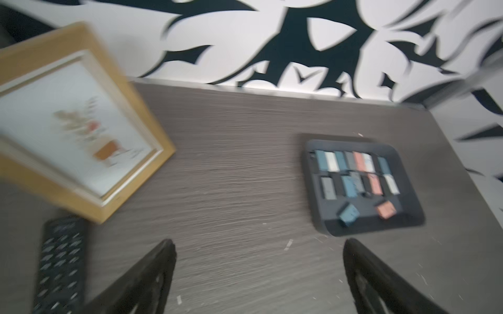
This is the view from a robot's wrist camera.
Query: left/right + up/down from the gripper axis to the black remote control near column 59, row 266
[cm] Answer in a sentence.
Result: Before approaching the black remote control near column 59, row 266, the arm must first move 25 cm left and 13 cm down.
Query: How far must you still advance to be level with the black remote control near column 59, row 266 (cm)? Answer in a sentence.
Result: The approach-axis offset between the TCP and the black remote control near column 59, row 266 is 7 cm.
